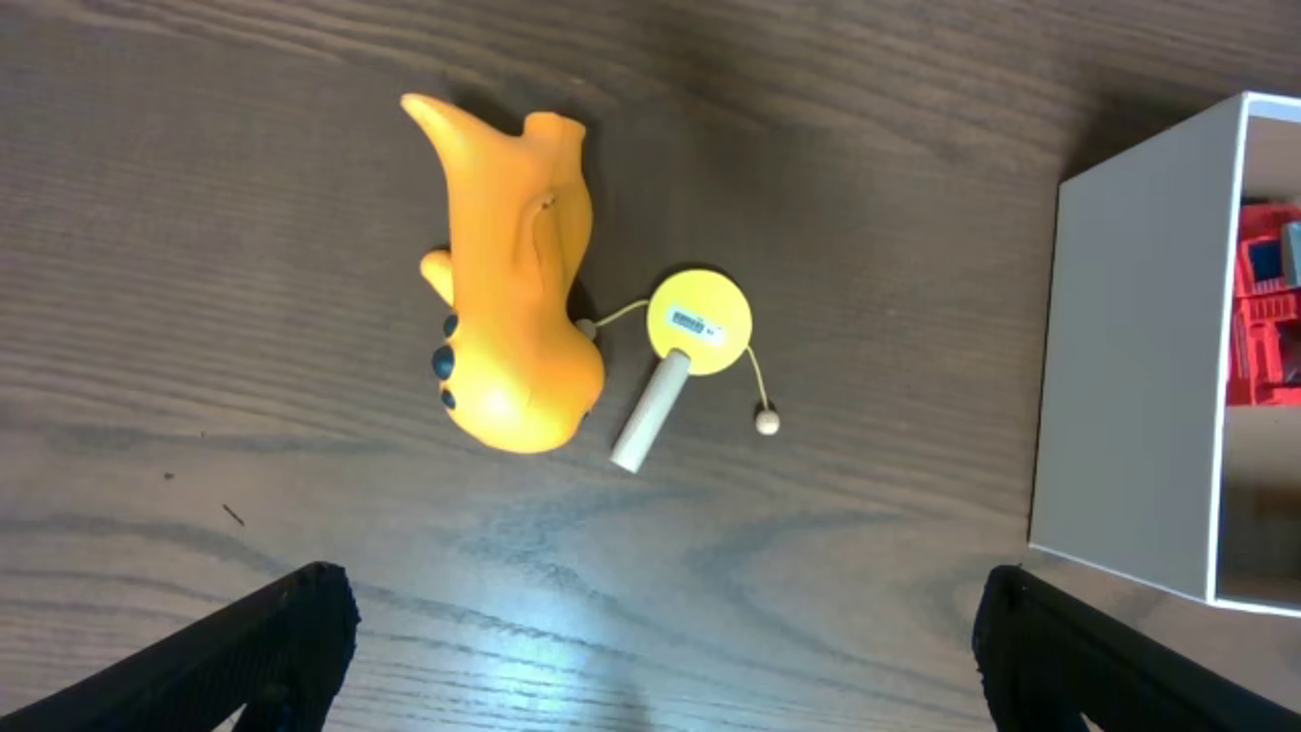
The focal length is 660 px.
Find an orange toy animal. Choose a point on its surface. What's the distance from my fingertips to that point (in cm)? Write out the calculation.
Where the fingertips would meet: at (649, 600), depth: about 9.5 cm
Orange toy animal: at (517, 362), depth: about 25.2 cm
Ahead = object depth - fingertip depth = 25.2 - 9.5 = 15.7 cm
Right of the fingertips: about -5.2 cm
Down from the fingertips: about -3.5 cm
Straight-line distance = sqrt(ahead^2 + right^2 + down^2) = sqrt(15.7^2 + (-5.2)^2 + (-3.5)^2) = 16.9 cm
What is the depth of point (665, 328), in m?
0.311
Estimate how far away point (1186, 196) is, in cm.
25.2
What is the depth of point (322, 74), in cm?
32.0
